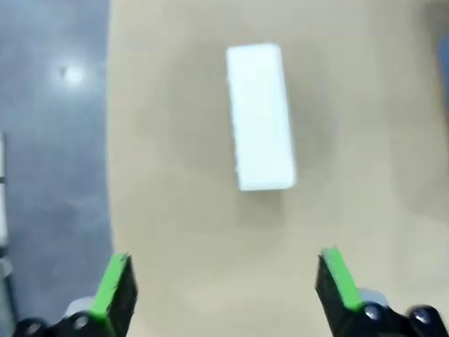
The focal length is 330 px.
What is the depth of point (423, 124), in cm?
36.1
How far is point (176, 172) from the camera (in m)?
0.36
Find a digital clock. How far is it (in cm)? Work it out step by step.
Pixel: (258, 117)
Edge pixels: (253, 45), (267, 190)
Apparent size = √((267 - 253)² + (190 - 45)²) = 146 px
True size ≈ 13.4 cm
Distance from the camera = focal length · true size / apparent size = 330 · 13.4 / 146 = 30.3 cm
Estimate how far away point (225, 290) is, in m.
0.36
